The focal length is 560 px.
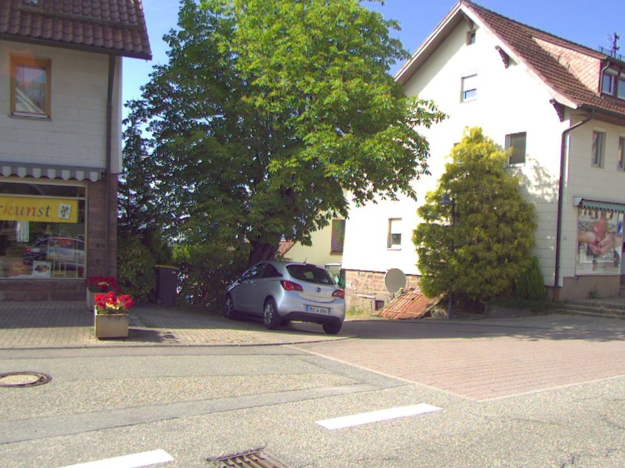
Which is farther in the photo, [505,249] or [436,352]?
[505,249]

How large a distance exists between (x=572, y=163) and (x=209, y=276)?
39.7ft

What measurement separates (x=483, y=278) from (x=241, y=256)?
8.28 m

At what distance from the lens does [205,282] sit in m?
16.8

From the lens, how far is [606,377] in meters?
7.58

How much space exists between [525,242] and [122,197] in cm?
1315

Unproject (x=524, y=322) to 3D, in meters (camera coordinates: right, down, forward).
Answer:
(5.85, 2.39, 16.08)

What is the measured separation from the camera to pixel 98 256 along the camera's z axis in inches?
481

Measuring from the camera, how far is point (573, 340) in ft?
36.1

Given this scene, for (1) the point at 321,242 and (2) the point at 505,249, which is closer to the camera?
(2) the point at 505,249

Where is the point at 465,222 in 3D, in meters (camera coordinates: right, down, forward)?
(5.04, -0.36, 19.19)

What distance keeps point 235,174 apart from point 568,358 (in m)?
8.26

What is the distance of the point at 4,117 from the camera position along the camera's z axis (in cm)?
1140

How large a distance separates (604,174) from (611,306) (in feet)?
16.9

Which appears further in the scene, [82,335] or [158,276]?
[158,276]

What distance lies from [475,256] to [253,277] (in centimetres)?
947

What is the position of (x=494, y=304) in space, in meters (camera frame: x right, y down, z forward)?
(5.95, 2.24, 18.93)

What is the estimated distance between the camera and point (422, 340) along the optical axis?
10107 millimetres

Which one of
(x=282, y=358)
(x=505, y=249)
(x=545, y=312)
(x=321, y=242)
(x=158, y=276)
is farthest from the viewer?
(x=321, y=242)

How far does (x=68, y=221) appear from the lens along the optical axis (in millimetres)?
11976

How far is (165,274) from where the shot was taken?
14.4 meters

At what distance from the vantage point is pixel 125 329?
8777mm

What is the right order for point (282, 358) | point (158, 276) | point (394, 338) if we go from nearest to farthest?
1. point (282, 358)
2. point (394, 338)
3. point (158, 276)
